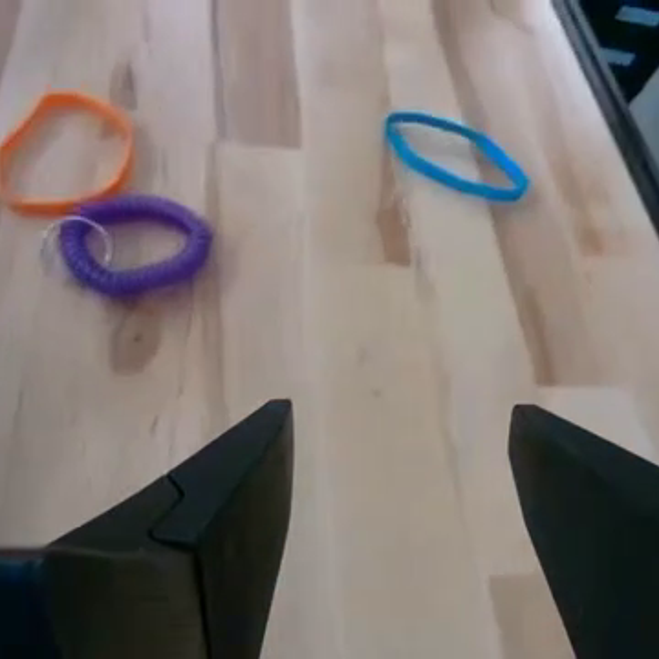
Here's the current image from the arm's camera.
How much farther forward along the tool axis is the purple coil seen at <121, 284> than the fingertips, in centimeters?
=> Estimated 10.5 cm.
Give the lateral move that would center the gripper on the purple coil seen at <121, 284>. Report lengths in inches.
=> Best guess: 3.6 in to the left.
